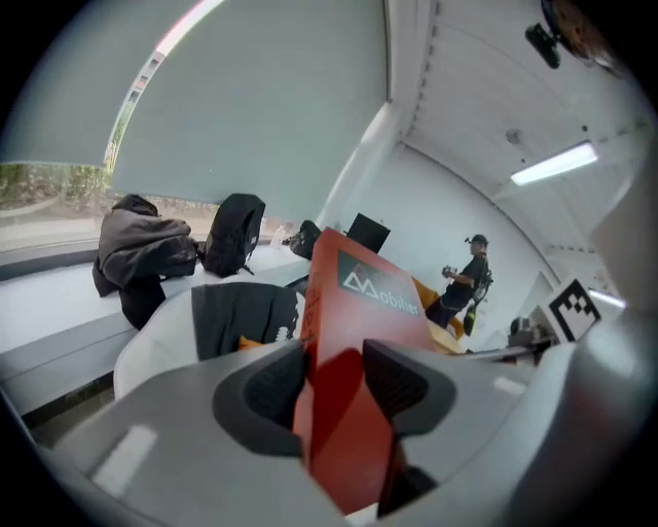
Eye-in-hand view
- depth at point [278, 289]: 69.9 centimeters
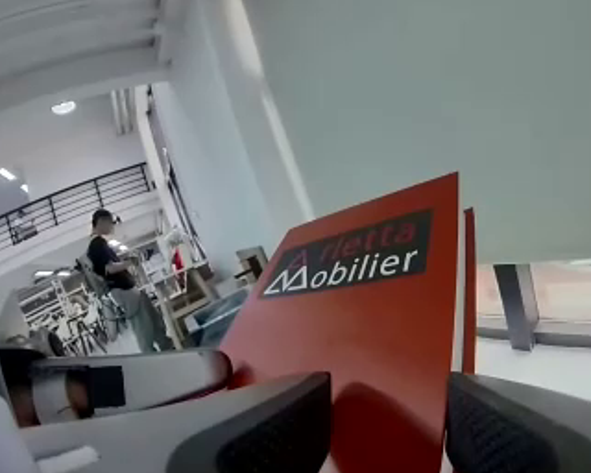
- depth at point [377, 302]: 13.2 centimeters
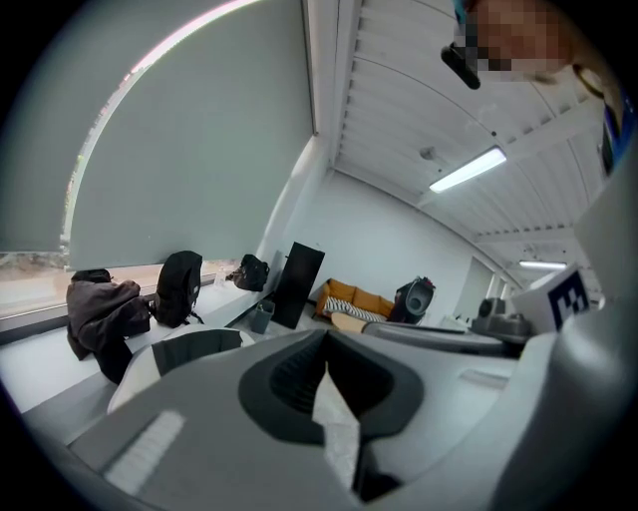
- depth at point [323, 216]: 286.7 centimeters
